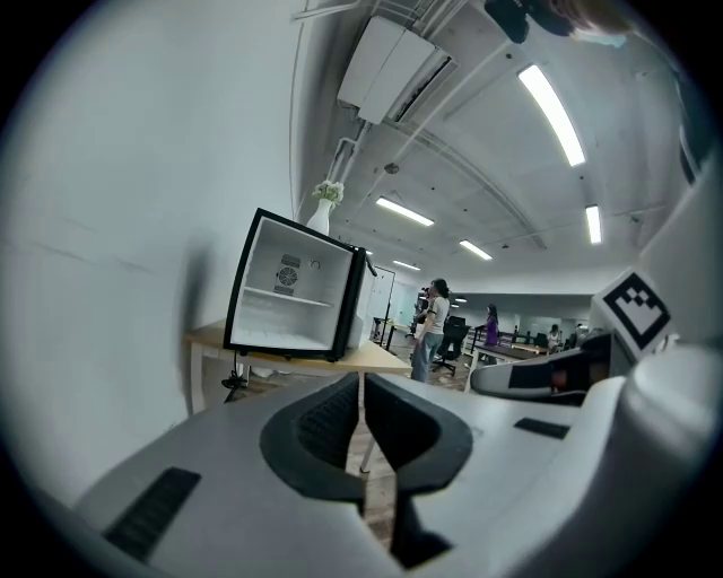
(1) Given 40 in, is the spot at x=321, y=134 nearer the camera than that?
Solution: nope
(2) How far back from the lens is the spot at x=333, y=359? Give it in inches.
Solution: about 26.2 in
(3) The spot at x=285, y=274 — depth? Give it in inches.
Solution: about 29.4 in
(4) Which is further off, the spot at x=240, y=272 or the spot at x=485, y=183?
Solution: the spot at x=485, y=183
